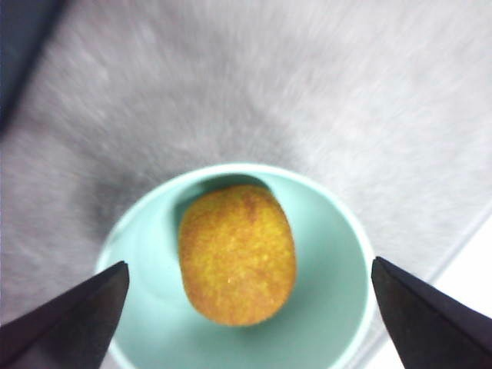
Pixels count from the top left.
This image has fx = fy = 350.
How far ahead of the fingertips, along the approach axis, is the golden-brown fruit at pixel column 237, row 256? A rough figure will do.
0.03 meters.
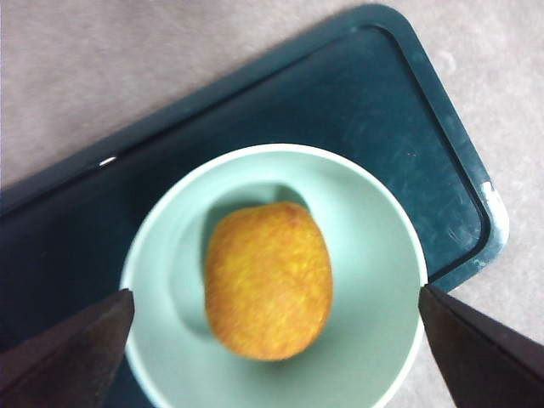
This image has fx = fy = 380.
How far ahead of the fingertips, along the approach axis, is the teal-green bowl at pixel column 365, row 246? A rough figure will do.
0.06 meters.
